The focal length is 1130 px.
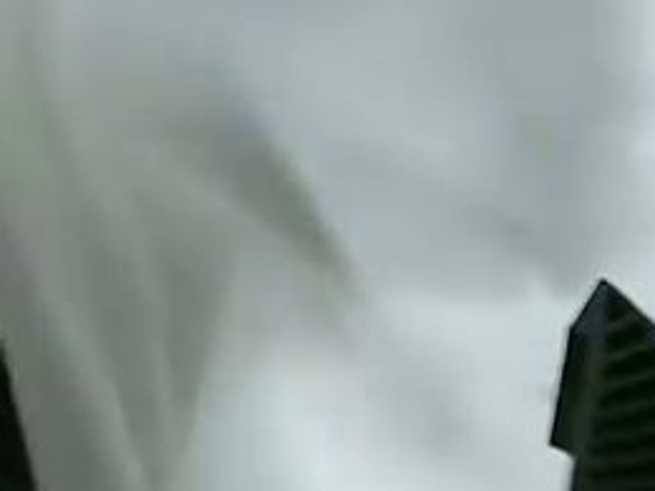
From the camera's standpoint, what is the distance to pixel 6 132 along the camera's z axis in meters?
0.133

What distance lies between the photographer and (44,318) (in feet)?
0.448

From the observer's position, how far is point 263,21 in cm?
14.0

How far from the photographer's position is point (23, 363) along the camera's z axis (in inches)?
5.10

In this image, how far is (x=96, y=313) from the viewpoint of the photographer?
5.49 inches

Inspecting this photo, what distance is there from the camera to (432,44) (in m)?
0.149

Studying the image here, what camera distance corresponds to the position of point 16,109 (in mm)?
133
